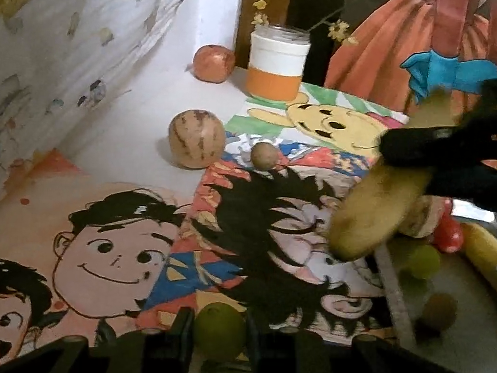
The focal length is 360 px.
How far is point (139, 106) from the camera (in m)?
0.389
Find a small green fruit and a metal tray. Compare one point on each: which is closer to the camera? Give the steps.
Small green fruit: at (218, 328), depth ≈ 14.0 cm
Metal tray: at (396, 309), depth ≈ 19.4 cm
Compare the depths: 14.0 < 19.4
Closer: small green fruit
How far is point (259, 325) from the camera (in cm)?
12.3
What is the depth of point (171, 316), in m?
0.182
